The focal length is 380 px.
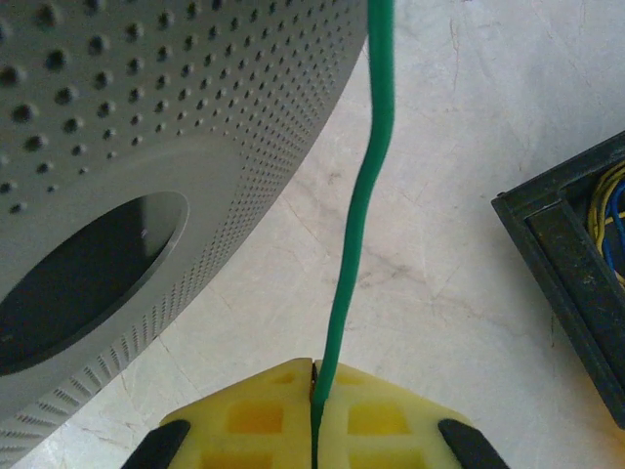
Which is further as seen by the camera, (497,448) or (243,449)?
(497,448)

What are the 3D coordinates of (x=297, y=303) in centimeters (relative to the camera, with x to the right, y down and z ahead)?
(-0.5, 3.4, 19.4)

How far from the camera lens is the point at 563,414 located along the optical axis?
0.197 metres

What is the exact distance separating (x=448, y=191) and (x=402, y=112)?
0.177 ft

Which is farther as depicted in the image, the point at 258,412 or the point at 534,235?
the point at 534,235

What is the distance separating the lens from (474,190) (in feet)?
0.723

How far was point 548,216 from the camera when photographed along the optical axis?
0.581 ft

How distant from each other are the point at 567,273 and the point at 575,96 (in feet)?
0.449

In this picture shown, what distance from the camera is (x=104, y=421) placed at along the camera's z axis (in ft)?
0.562

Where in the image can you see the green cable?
(357, 225)

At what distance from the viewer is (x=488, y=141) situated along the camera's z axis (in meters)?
0.229

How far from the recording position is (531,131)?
23.4 centimetres

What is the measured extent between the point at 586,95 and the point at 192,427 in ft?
0.973

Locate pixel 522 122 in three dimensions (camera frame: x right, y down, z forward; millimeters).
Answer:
(133, -70, 235)

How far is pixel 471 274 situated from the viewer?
0.208 metres

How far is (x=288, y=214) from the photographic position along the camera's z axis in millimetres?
204

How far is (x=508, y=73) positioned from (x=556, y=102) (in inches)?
1.39

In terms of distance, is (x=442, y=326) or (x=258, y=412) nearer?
(x=258, y=412)
